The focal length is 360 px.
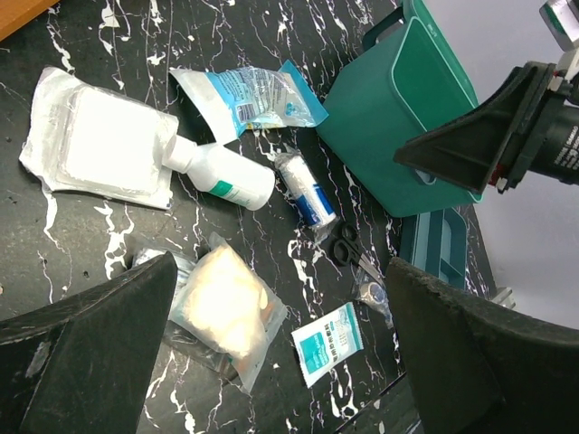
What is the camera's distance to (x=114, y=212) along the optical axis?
0.929ft

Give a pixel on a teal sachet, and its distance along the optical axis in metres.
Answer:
(330,335), 0.400 metres

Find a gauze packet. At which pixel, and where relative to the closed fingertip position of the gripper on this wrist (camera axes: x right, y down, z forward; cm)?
(100, 146), offset (-13.8, -7.6, 12.2)

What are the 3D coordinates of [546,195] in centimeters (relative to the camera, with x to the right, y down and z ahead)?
(52.0, -4.7, 69.0)

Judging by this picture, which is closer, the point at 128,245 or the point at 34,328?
the point at 34,328

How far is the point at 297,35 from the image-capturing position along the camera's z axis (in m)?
0.479

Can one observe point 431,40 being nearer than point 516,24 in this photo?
Yes

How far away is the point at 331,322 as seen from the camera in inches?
16.00

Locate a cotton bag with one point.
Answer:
(222, 308)

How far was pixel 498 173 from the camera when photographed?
288mm

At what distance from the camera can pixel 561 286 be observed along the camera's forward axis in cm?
70.3

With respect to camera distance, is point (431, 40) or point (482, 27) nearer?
point (431, 40)

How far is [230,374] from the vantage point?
0.319 m

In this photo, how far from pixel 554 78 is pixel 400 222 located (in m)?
0.320

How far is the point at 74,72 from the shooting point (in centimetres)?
28.4

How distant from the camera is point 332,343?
0.400 meters

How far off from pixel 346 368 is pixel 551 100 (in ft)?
1.078

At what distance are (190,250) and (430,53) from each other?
0.403 metres

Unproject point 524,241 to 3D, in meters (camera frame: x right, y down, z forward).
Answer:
(0.501, 0.046, 0.727)

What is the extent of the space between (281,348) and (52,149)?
26.8 cm
